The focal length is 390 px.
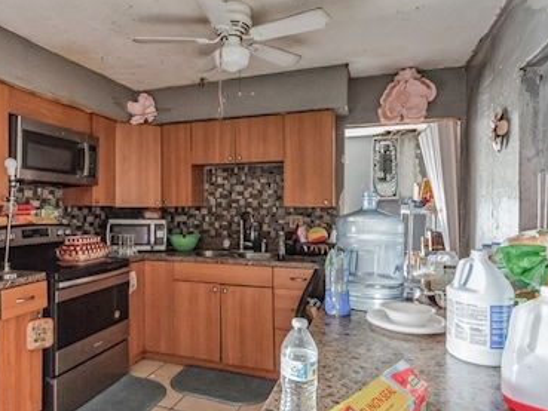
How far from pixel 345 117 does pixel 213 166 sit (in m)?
1.24

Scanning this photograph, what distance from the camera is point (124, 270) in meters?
2.75

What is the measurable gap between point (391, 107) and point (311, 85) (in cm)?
66

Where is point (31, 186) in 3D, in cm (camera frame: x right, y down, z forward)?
(-184, -15, 271)

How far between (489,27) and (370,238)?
148 centimetres

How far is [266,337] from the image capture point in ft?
9.56

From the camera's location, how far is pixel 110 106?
3.15 metres

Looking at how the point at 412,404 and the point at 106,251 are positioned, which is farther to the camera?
the point at 106,251

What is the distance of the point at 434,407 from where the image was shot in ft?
2.80

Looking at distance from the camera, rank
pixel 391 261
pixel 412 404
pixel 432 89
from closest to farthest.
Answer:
pixel 412 404, pixel 391 261, pixel 432 89

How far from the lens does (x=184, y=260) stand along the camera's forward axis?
304cm

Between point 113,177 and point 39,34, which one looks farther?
point 113,177

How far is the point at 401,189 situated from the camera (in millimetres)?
4549

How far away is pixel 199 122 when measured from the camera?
11.3ft

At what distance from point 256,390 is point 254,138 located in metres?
1.94

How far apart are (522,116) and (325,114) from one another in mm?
1407

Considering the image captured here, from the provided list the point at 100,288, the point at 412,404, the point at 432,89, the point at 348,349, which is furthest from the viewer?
the point at 432,89

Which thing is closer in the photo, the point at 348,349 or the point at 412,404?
the point at 412,404

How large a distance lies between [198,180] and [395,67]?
6.11 feet

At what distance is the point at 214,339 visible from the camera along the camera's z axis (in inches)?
117

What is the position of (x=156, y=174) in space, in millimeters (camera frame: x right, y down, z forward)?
(-1090, -286, 3465)

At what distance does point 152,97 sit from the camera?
348cm

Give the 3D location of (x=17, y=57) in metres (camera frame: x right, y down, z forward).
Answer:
(-1.60, -0.93, 2.21)
